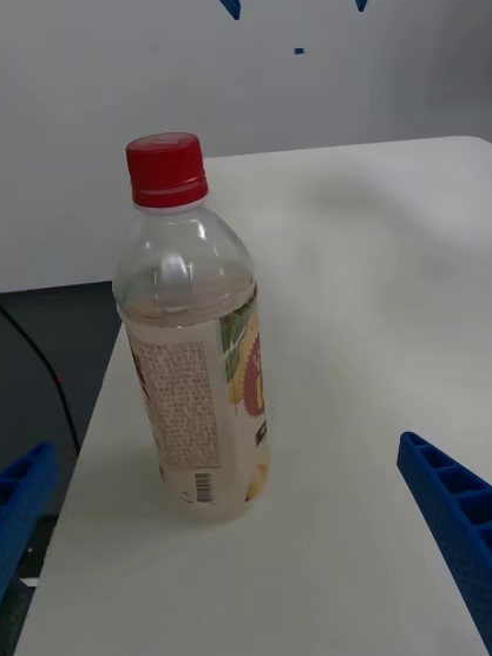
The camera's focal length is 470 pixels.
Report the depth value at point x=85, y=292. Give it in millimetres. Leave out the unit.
2046
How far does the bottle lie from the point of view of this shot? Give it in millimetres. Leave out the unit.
201
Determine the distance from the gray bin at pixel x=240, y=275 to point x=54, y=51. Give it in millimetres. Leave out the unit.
Gray bin not visible.
